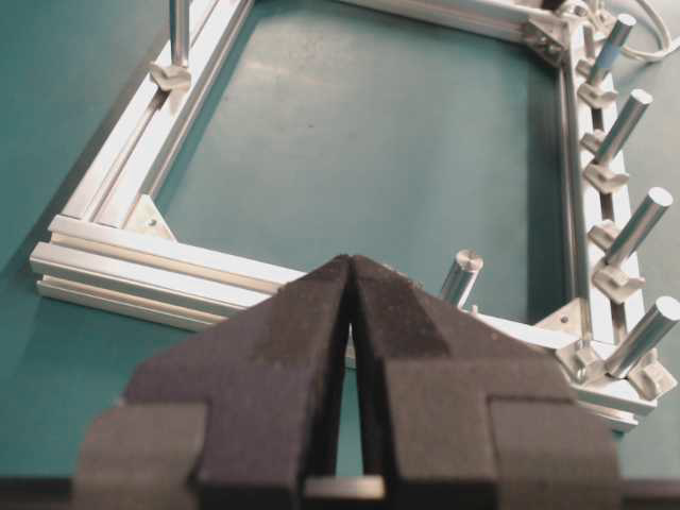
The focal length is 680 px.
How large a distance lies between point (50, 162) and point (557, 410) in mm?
374

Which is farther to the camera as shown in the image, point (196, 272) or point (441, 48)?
point (441, 48)

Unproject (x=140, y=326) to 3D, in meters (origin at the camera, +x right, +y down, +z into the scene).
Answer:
(-0.092, 0.037, 0.329)

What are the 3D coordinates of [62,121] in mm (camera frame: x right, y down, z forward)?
(-164, -79, 414)

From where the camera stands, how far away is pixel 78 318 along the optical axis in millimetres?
327

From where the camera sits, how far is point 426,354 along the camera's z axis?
3.31 inches

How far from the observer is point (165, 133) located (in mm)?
384

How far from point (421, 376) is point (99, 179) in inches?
12.21

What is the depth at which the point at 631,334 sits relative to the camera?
0.30m

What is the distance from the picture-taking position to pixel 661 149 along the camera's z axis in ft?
1.60

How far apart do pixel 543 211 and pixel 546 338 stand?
0.12 m

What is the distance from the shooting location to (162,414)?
0.07 metres

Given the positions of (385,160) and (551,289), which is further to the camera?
(385,160)

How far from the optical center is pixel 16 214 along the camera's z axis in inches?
14.28

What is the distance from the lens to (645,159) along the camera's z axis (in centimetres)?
47.6

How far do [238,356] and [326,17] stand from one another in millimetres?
488

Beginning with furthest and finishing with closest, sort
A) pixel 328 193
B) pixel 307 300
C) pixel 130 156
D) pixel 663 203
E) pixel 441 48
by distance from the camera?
pixel 441 48
pixel 328 193
pixel 130 156
pixel 663 203
pixel 307 300

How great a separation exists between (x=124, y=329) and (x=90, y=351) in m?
0.02

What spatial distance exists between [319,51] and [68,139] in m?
0.19

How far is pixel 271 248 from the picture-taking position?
37.2cm

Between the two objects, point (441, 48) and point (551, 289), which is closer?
point (551, 289)

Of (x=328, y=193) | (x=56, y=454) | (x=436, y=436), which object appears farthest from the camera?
(x=328, y=193)

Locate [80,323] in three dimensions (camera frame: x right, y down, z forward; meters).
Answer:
(-0.120, 0.035, 0.325)
